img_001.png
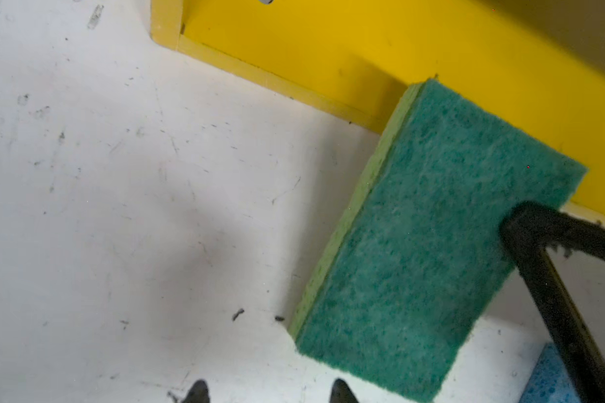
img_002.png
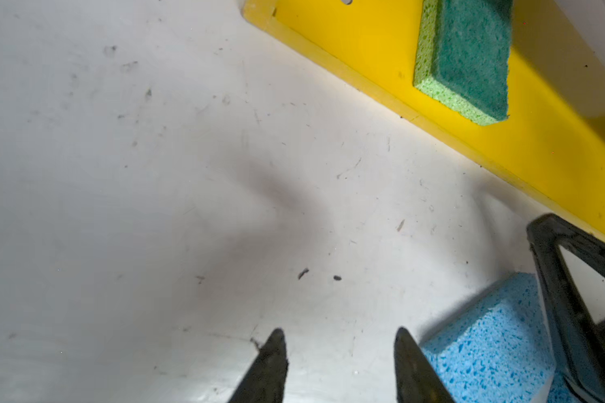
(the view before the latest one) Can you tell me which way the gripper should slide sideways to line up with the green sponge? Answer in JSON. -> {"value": "right"}
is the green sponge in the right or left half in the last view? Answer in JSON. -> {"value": "right"}
